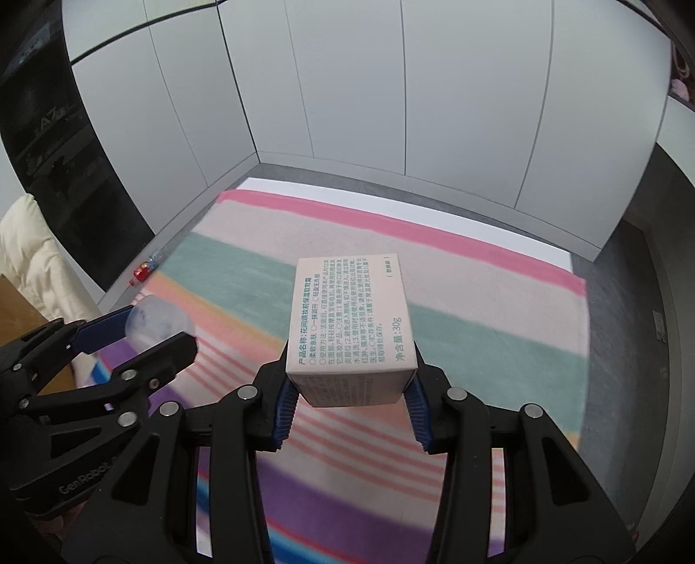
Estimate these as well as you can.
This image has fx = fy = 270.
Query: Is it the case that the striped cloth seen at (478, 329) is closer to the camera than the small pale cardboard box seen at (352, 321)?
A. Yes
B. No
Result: B. No
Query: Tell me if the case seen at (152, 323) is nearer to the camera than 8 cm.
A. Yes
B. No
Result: B. No
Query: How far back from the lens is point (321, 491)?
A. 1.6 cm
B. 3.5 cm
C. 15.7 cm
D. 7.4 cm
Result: C. 15.7 cm
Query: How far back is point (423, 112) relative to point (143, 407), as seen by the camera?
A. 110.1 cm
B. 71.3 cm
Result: B. 71.3 cm
